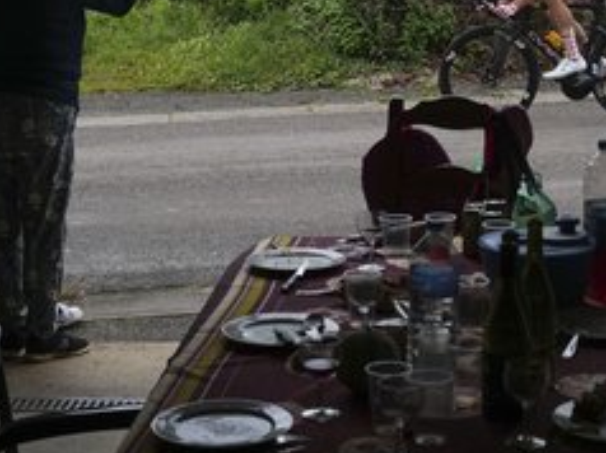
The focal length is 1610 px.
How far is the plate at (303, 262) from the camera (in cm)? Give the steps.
Opposite edges: (248, 263), (347, 260)
True size ~ 22.5 cm
Size in the image = sqrt((347 - 248)**2 + (263 - 260)**2) = 99 px
Depth = focal length * true size / size in the image = 1610 * 22.5 / 99 = 365.9 cm
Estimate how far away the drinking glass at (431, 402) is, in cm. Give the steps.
Opposite edges: (431, 369), (431, 448)
True size ~ 13.0 cm
Size in the image = 448 - 369 = 79 px
Depth = focal length * true size / size in the image = 1610 * 13.0 / 79 = 264.9 cm
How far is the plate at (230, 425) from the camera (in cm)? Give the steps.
Opposite edges: (149, 427), (295, 421)
True size ~ 23.5 cm
Size in the image = sqrt((295 - 149)**2 + (427 - 421)**2) = 146 px
Depth = focal length * true size / size in the image = 1610 * 23.5 / 146 = 259.1 cm
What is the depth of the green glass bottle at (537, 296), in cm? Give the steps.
Opposite edges: (530, 219), (543, 357)
True size ~ 24.7 cm
Size in the image = sqrt((543 - 530)**2 + (357 - 219)**2) = 139 px
Depth = focal length * true size / size in the image = 1610 * 24.7 / 139 = 286.1 cm
